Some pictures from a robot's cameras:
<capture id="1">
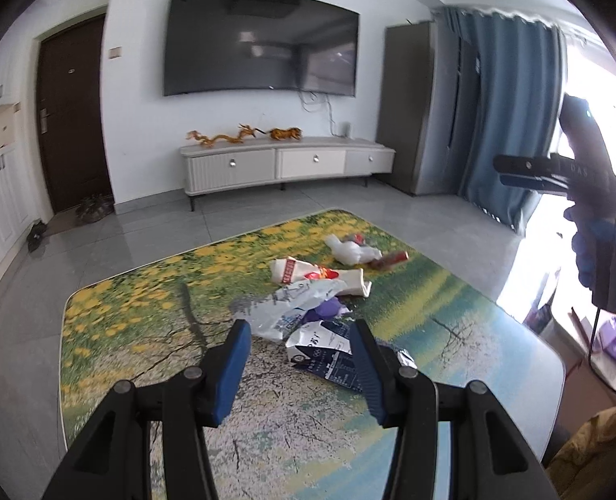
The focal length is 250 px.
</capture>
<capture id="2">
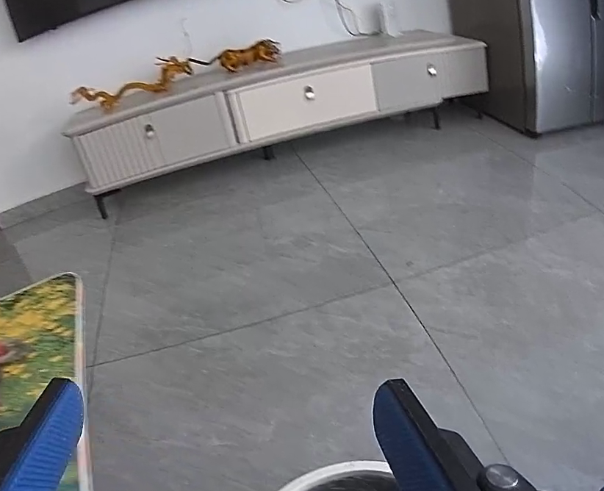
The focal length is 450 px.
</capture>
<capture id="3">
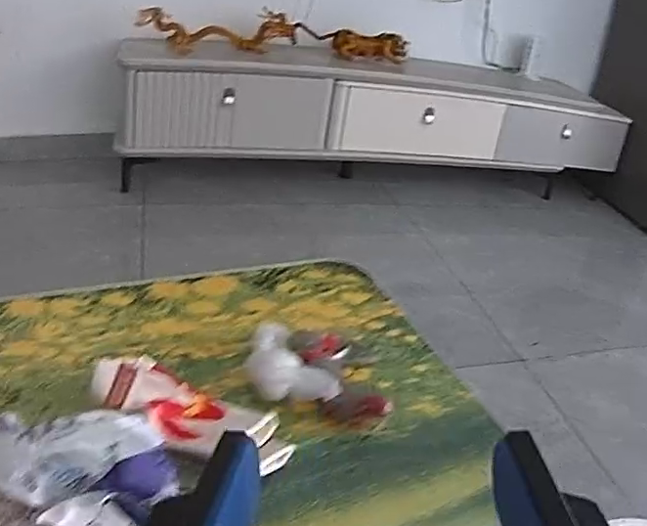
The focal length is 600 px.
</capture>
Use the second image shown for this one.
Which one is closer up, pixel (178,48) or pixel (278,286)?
Pixel (278,286) is the nearer one.

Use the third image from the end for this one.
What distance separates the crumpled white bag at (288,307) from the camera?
Somewhere near 22.2 cm.

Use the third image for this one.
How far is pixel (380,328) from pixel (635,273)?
Just about 154.7 cm.

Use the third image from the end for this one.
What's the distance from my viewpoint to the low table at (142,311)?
Approximately 27.0 cm.

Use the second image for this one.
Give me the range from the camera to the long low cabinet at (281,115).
174.0 cm.

